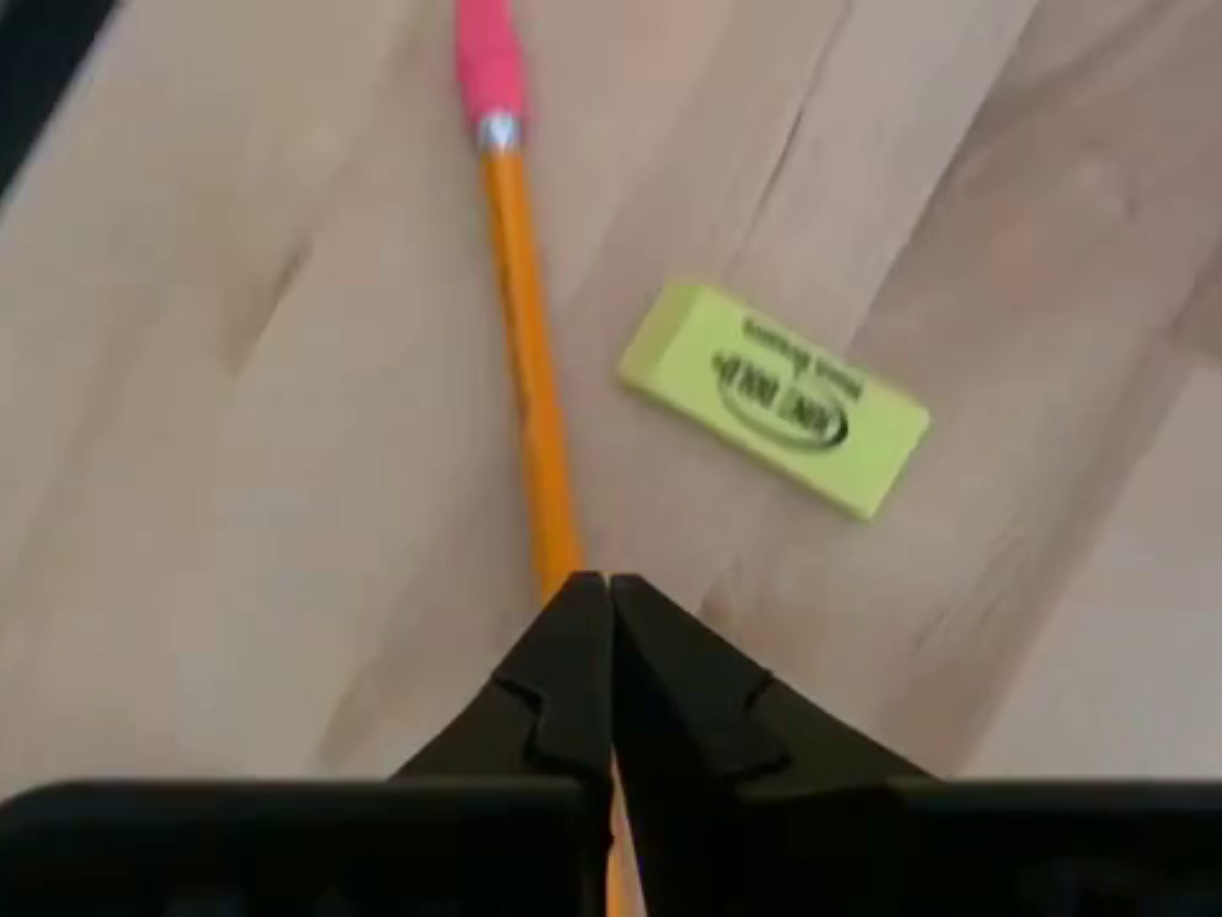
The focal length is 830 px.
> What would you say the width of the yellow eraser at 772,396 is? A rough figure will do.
About 2 cm.
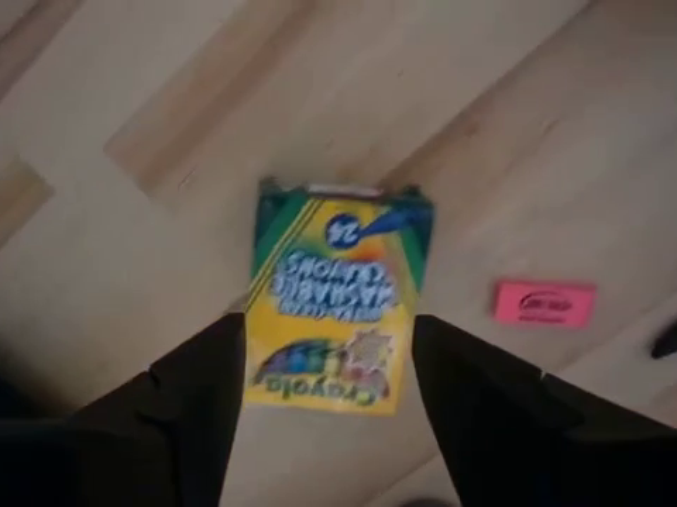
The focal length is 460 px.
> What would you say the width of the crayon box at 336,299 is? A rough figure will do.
About 7 cm.
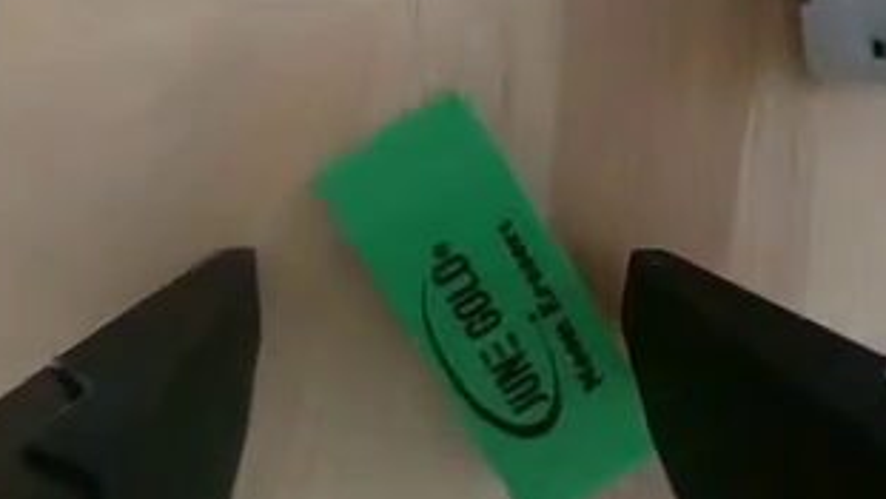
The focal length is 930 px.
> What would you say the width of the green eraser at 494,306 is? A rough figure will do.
About 2 cm.
